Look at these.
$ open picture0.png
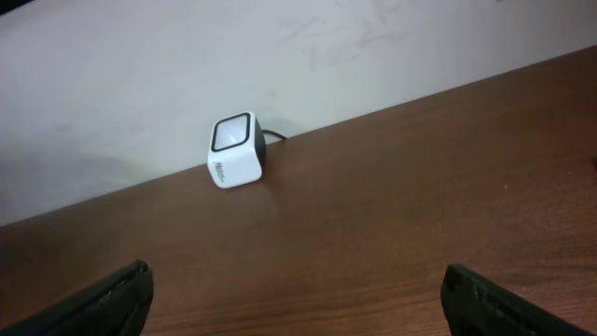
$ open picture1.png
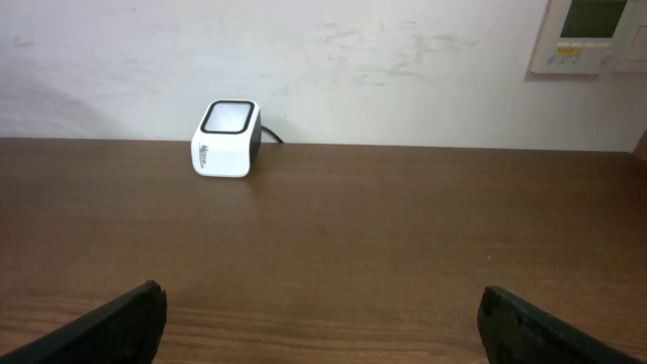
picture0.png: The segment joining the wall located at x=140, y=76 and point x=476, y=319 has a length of 65.2 cm.
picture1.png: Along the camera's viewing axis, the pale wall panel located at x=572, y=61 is 53.6 cm out.
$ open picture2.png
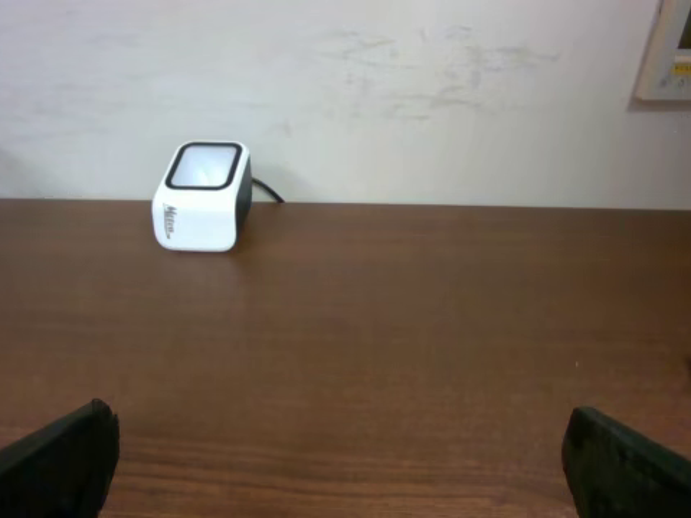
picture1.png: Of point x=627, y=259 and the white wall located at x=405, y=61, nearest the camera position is point x=627, y=259.
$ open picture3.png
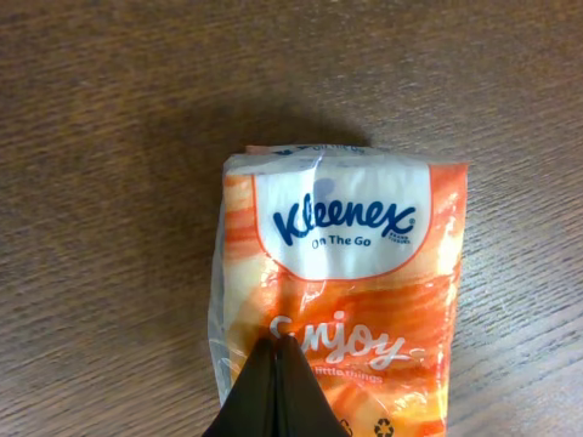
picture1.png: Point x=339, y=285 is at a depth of 31.9 cm.
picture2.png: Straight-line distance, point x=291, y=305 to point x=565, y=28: 43.2 cm.
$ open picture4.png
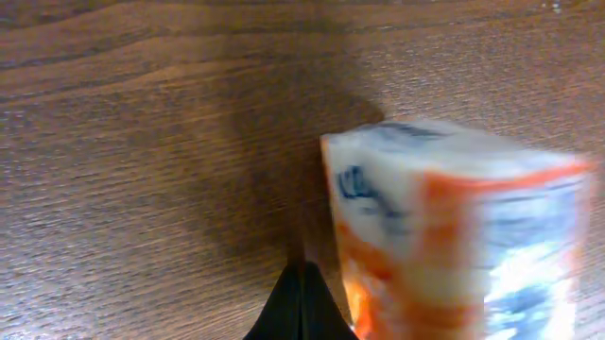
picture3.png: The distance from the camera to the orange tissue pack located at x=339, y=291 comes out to 8.7 cm.
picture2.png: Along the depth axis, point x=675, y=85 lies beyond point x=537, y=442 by 24.4 cm.
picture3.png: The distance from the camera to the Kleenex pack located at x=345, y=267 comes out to 8.5 cm.
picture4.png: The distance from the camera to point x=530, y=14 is 10.0 cm.
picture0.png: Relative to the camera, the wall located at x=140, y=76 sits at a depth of 58.4 cm.
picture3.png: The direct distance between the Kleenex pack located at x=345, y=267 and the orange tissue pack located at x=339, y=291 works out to 0.6 cm.
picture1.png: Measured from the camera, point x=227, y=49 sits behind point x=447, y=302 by 25.5 cm.
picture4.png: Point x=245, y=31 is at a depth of 7.6 cm.
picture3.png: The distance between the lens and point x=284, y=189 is 7.8 cm.
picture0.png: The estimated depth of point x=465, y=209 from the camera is 31.7 cm.
